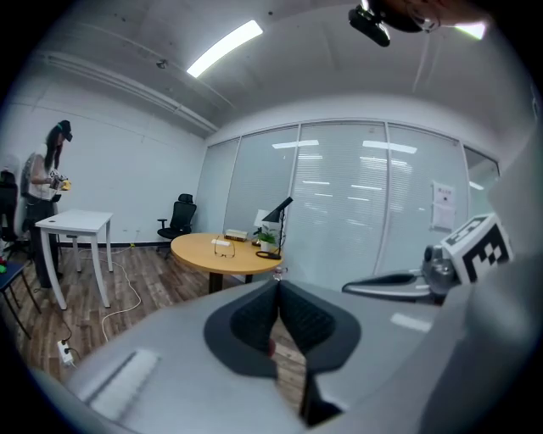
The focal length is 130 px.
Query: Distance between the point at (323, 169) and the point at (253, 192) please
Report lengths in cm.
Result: 100.8 cm
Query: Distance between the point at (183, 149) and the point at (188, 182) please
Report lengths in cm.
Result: 76.6 cm
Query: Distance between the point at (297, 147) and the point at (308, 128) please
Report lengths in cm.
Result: 33.1 cm
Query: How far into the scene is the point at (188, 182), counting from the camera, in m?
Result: 2.542 m
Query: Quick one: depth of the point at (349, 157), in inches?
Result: 48.9 in
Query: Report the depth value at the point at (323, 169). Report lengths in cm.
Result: 138.3 cm
